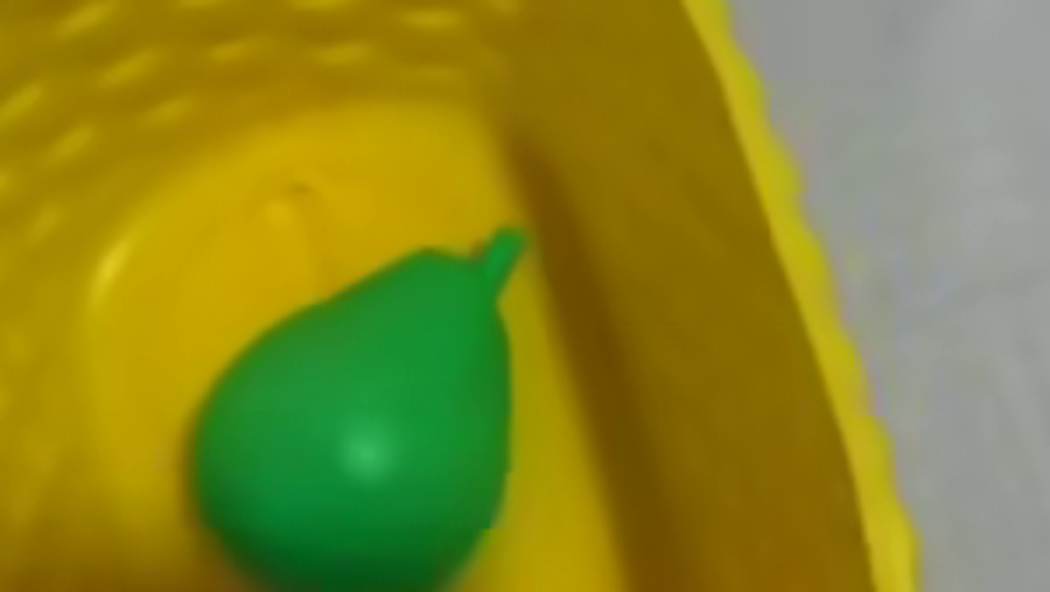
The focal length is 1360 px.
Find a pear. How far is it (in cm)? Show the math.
Location: (358, 429)
Edges: (202, 408), (510, 427)
Apparent size = √((510 - 202)² + (427 - 408)²) = 309 px
True size ≈ 6.9 cm
Distance = focal length · true size / apparent size = 1360 · 6.9 / 309 = 30.4 cm
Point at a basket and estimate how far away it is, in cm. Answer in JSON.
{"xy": [12, 271], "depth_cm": 33.4}
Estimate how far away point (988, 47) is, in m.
0.340
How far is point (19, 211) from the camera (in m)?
0.330
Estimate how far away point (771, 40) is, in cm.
35.3
